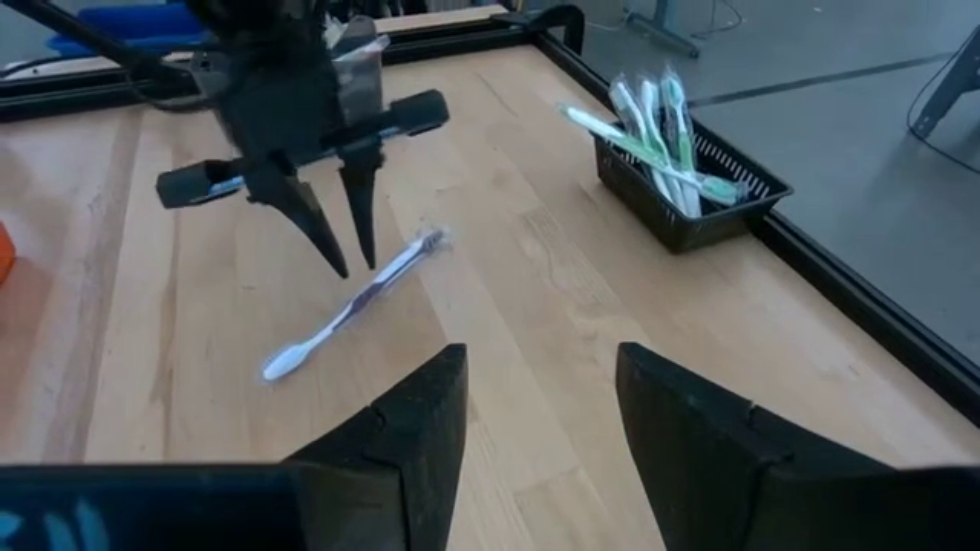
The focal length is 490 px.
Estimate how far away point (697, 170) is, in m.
0.48
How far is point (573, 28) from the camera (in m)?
0.76
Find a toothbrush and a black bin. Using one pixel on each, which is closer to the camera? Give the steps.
Toothbrush: pixel (284, 361), depth ≈ 34.2 cm
Black bin: pixel (682, 231), depth ≈ 40.5 cm
Compare the depths: 34.2 < 40.5
Closer to the camera: toothbrush
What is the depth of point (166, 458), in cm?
29.7
